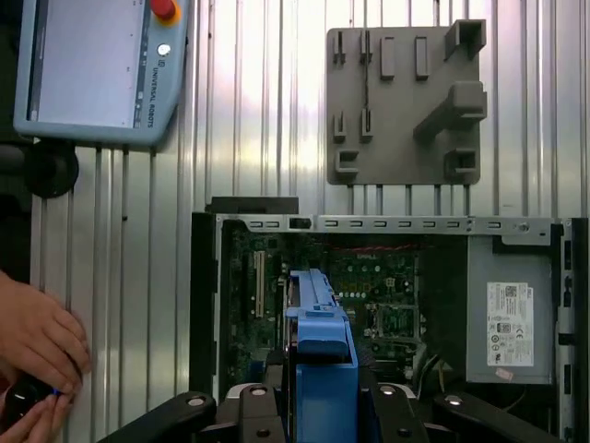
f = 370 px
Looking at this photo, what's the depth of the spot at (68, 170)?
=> approximately 51.6 cm
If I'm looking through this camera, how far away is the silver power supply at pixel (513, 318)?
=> approximately 33.9 cm
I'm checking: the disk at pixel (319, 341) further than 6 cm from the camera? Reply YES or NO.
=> YES
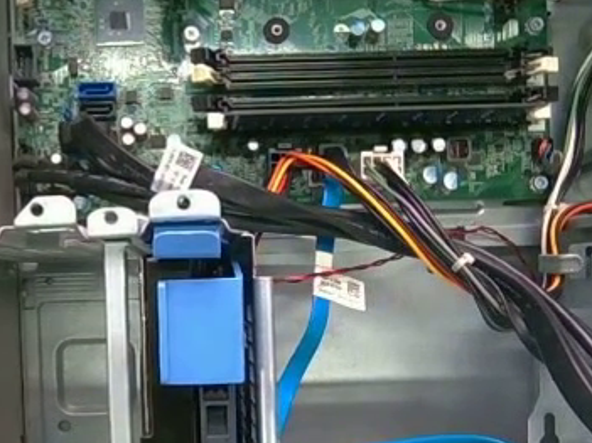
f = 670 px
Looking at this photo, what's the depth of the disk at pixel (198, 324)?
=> approximately 16.3 cm
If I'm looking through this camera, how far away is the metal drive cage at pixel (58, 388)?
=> approximately 29.9 cm
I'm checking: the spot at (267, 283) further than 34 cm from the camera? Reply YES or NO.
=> NO
